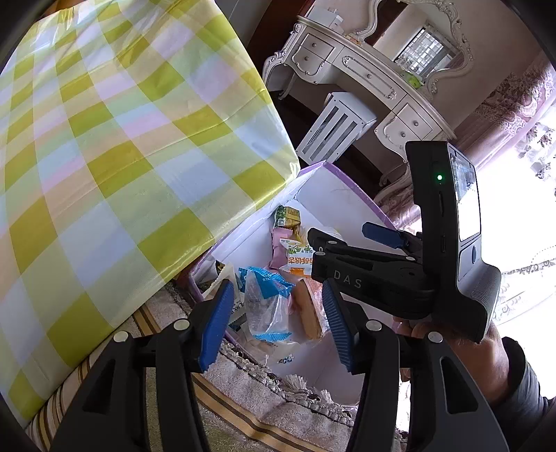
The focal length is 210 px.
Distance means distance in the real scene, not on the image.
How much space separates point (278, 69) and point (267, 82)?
0.613ft

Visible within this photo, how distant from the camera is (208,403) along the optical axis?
0.282 feet

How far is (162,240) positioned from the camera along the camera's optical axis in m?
0.151

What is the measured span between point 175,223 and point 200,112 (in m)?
0.162

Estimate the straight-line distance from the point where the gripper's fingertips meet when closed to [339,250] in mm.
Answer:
54

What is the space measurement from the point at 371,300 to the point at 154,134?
0.836 ft

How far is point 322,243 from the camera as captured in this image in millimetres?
179

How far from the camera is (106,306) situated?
0.355 feet

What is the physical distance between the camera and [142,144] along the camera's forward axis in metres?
0.179

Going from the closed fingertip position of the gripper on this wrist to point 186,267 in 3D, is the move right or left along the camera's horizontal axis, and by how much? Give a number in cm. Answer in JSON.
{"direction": "left", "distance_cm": 7.8}

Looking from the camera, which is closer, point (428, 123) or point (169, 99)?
point (169, 99)

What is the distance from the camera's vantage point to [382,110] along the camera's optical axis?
41.85 inches

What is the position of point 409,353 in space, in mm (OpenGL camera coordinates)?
(49, -46, -60)

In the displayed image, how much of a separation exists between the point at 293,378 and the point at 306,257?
17.9 cm

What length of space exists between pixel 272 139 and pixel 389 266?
0.207 meters

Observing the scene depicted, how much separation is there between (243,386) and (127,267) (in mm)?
117

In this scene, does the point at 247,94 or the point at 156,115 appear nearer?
the point at 156,115

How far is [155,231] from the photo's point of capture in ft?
0.498

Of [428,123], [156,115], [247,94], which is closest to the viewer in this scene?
[156,115]

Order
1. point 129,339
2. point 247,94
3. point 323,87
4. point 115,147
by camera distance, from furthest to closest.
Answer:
1. point 323,87
2. point 247,94
3. point 115,147
4. point 129,339

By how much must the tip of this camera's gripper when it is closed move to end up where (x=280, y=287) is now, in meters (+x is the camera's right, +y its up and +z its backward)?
(0.003, -0.029, -0.107)

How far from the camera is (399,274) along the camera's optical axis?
0.108 m

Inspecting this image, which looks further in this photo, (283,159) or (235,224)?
(283,159)

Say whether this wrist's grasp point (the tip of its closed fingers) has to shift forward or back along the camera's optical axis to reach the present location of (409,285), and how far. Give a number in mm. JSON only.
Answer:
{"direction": "back", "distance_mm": 34}

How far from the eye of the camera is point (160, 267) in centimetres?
14.2

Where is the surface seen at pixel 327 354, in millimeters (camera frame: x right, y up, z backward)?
(80, -202, -304)

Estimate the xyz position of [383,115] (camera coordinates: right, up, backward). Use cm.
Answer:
(64.4, 71.9, -107.2)
